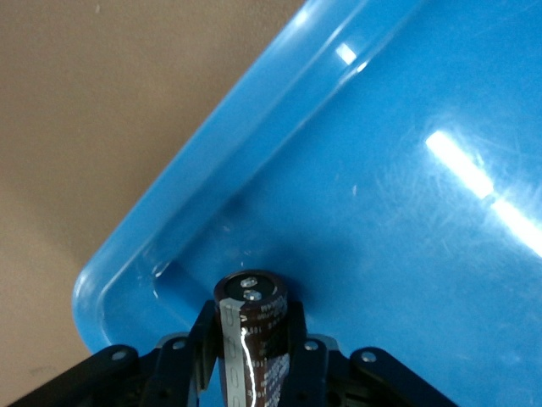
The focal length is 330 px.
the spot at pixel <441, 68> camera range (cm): 11.6
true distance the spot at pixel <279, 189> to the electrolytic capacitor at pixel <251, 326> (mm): 56
